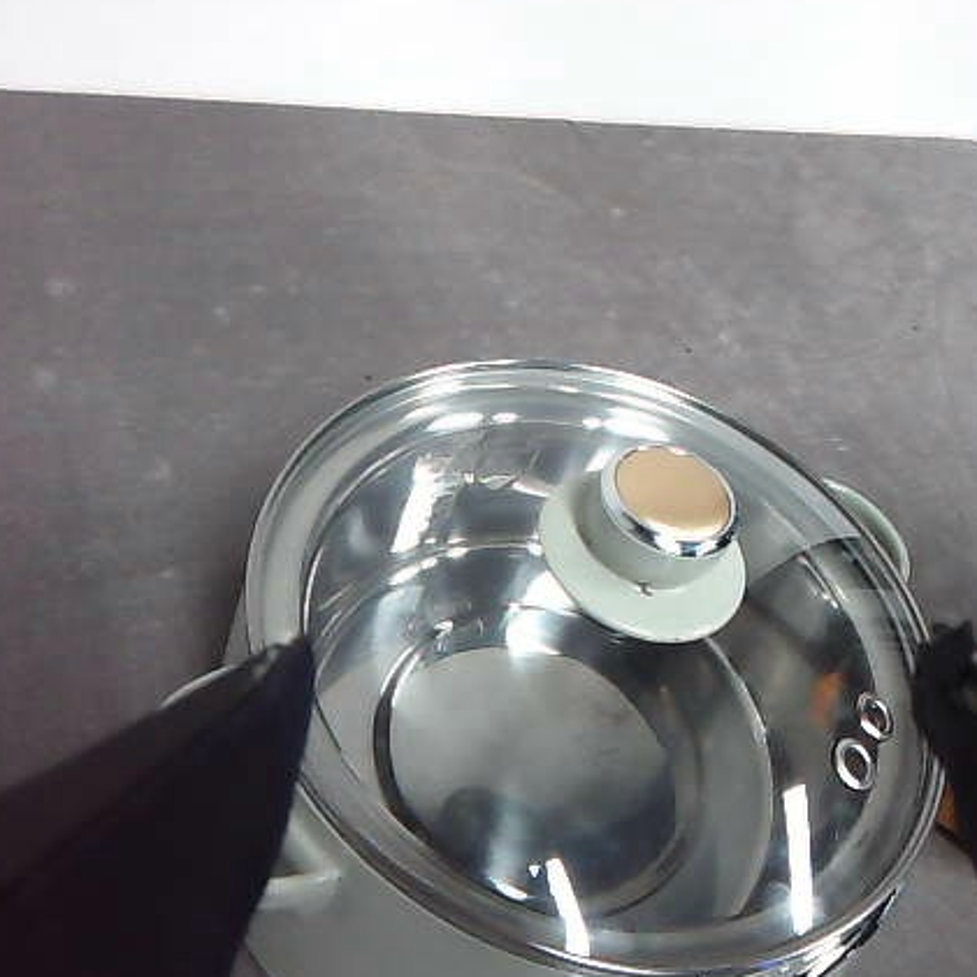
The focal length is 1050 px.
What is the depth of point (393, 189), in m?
0.743
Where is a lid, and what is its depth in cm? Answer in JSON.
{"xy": [613, 729], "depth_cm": 46.2}
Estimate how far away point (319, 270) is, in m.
0.654
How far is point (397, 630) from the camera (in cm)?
44.1
